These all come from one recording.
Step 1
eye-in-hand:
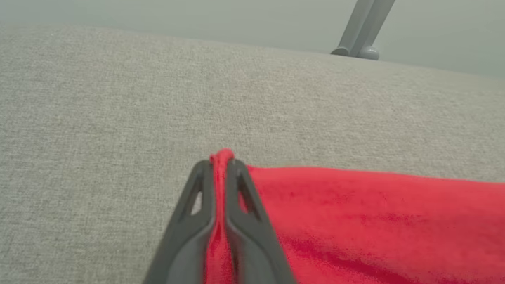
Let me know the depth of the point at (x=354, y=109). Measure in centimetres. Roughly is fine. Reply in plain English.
I'd say 27 cm.
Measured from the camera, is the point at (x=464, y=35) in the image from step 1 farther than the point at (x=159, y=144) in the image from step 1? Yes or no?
Yes.
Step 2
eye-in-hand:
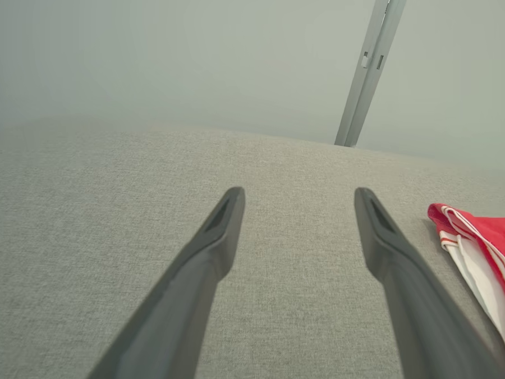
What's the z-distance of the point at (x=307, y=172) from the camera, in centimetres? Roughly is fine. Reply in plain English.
Somewhere near 36 cm.
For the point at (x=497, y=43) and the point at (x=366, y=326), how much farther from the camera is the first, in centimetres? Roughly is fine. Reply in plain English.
About 38 cm.
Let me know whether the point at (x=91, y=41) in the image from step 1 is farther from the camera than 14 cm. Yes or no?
Yes.
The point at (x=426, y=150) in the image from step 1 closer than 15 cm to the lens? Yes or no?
No.
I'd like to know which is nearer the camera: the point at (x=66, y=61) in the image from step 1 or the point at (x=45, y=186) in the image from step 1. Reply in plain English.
The point at (x=45, y=186) in the image from step 1 is closer.
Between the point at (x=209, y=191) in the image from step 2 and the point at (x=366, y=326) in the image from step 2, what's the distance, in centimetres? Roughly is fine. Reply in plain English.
approx 19 cm
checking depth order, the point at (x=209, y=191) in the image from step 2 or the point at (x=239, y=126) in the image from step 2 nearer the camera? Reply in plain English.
The point at (x=209, y=191) in the image from step 2 is nearer.
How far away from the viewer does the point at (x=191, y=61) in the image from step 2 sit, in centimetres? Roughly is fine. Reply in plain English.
I'd say 66 cm.
